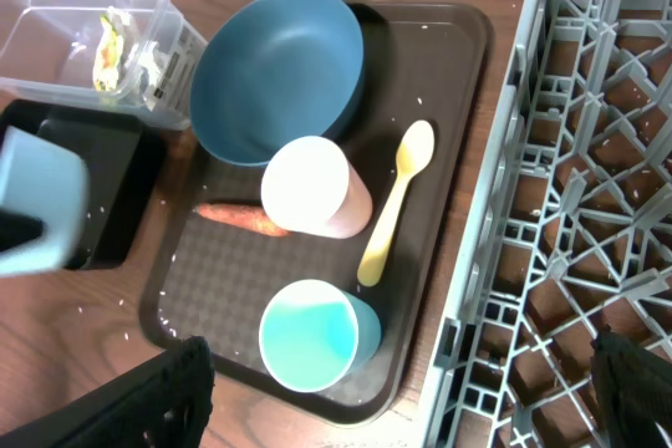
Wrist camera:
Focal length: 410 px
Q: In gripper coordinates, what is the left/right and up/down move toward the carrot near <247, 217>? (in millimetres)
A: left by 147 millimetres / down by 90 millimetres
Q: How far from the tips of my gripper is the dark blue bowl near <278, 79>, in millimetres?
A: approximately 435 millimetres
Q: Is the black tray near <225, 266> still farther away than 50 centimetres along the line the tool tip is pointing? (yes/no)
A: no
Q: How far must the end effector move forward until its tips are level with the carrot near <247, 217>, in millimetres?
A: approximately 291 millimetres
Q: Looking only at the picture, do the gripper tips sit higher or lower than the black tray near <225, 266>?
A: lower
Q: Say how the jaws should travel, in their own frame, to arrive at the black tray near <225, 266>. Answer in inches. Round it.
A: left by 7 inches / down by 6 inches / forward by 11 inches
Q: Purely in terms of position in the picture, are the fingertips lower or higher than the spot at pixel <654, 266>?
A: lower
